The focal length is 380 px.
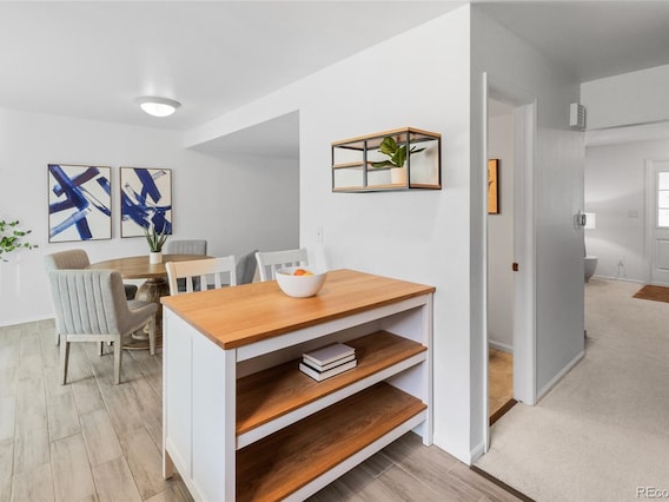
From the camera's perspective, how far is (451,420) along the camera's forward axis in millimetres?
2121

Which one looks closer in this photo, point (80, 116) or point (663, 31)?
point (663, 31)

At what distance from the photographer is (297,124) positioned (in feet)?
12.3

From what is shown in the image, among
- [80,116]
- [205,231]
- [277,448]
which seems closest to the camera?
[277,448]

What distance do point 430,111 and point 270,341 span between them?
1540mm

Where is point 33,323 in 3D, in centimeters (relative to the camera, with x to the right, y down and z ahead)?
(-347, 84, 444)

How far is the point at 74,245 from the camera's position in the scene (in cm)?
470

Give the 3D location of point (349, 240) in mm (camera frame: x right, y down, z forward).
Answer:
(105, -71, 2746)

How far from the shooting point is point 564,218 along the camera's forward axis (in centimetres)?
299

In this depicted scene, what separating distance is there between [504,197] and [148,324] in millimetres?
3490

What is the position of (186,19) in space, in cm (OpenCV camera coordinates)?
(-86, -134, 223)

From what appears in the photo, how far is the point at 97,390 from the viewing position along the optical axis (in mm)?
2802

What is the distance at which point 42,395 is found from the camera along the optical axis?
274cm

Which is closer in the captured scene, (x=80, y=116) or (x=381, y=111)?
(x=381, y=111)

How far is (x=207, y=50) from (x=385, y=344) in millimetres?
2278

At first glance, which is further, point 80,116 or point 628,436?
point 80,116

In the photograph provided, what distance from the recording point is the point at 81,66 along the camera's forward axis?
294 cm

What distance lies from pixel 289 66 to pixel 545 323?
2.66m

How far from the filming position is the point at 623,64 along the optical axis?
9.34 feet

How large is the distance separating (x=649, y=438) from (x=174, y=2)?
3.62 m

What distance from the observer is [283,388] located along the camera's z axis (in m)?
1.72

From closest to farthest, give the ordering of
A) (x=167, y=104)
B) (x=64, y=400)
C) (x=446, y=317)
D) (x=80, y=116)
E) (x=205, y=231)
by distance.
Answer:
1. (x=446, y=317)
2. (x=64, y=400)
3. (x=167, y=104)
4. (x=80, y=116)
5. (x=205, y=231)

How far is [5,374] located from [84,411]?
45.0 inches
